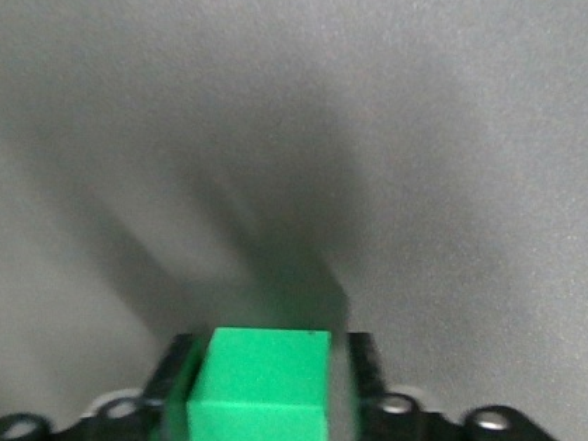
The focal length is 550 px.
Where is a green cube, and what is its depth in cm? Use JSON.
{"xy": [256, 406], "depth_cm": 12.9}
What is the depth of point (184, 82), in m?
0.14
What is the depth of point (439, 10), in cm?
13.5
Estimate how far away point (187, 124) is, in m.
0.15
